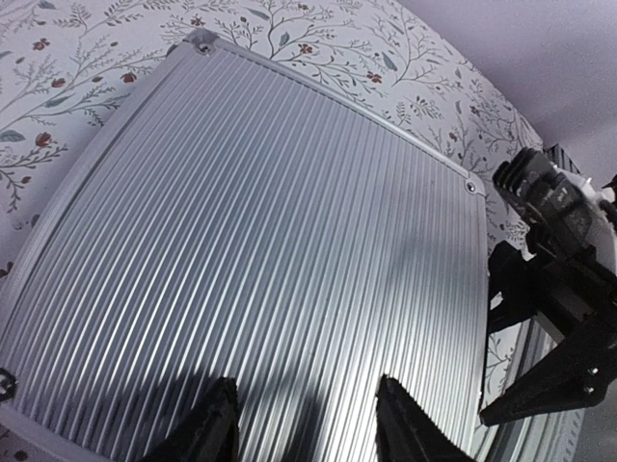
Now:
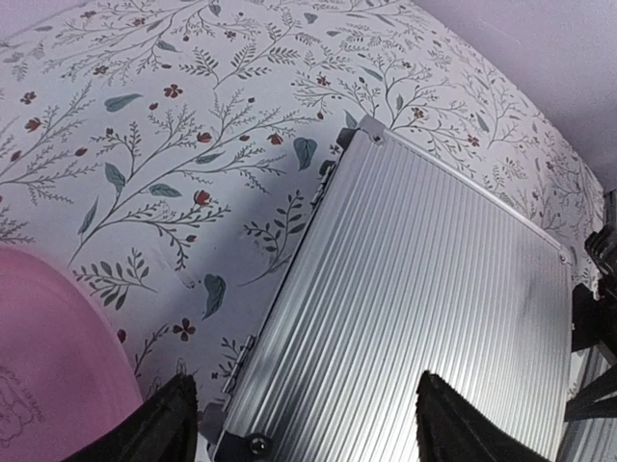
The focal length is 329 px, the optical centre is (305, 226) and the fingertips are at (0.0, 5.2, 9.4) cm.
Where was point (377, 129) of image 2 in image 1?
[207, 38]
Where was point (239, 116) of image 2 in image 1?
[97, 60]
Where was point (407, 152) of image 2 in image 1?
[243, 61]
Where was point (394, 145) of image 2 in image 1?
[226, 54]
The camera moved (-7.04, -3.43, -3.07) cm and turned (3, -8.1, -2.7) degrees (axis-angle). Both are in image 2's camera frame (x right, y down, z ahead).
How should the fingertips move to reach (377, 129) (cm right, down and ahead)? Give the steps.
Match in image 1: (207, 38)
Lens distortion: too large to triangulate
Depth by eye ≈ 19.5 cm
Right of the camera ≈ 4.5 cm
Down from the camera ≈ -6.1 cm
Offset = (right, down, depth) − fingertips = (4.5, -6.1, 19.5) − (0.0, 5.2, 9.4) = (4.5, -11.3, 10.1) cm
Between the fingers? no
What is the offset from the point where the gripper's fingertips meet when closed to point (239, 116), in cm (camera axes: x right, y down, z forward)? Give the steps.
Match in image 1: (97, 60)
Lens distortion: too large to triangulate
Depth by eye ≈ 25.2 cm
Right of the camera ≈ -5.3 cm
Down from the camera ≈ -8.9 cm
Offset = (right, down, depth) − fingertips = (-5.3, -8.9, 25.2) − (0.0, 5.2, 9.4) = (-5.3, -14.1, 15.8) cm
Between the fingers? no
